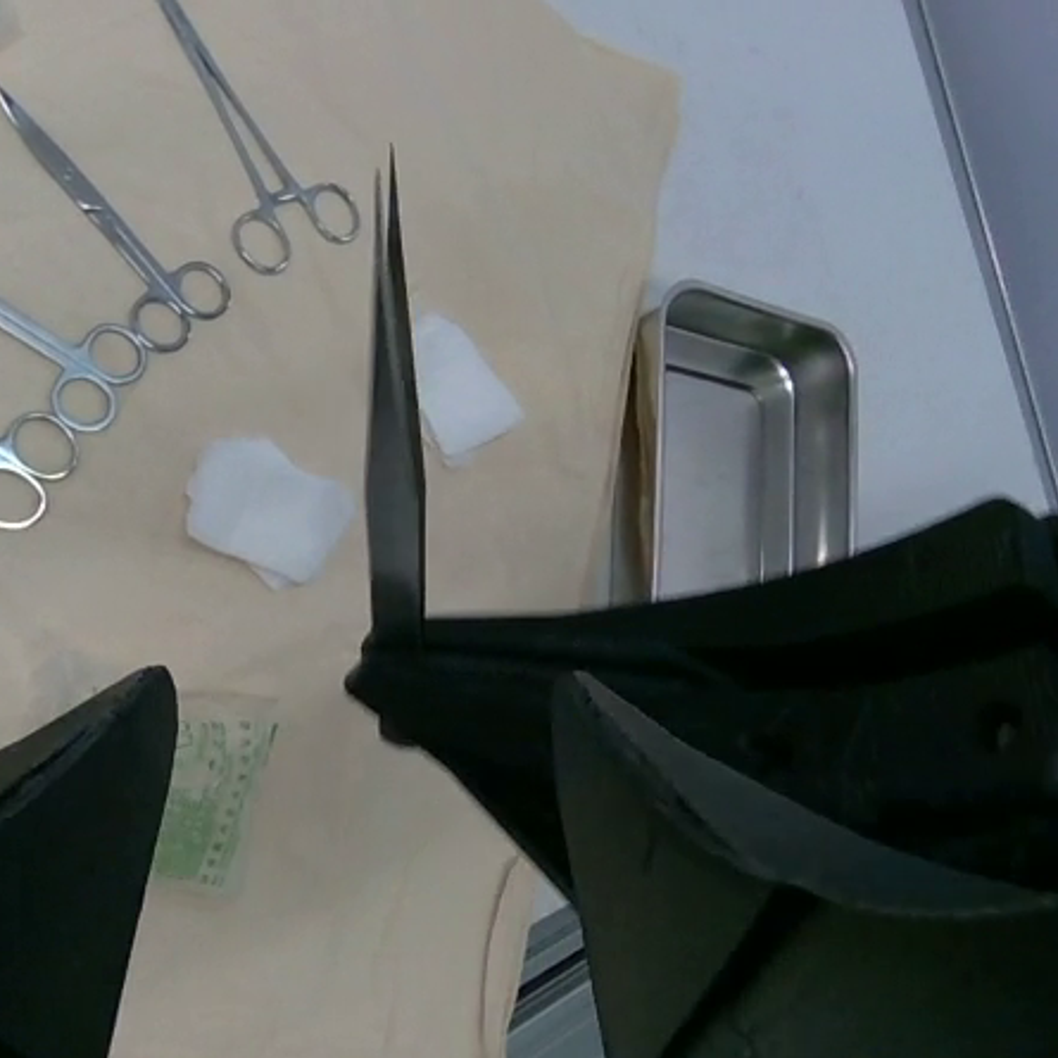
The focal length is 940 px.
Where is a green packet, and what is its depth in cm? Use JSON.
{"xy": [224, 742], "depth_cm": 40.7}
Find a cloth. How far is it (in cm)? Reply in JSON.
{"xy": [357, 973], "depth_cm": 44.6}
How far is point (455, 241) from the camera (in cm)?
50.6
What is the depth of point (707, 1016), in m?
0.076
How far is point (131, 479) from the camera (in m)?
0.422
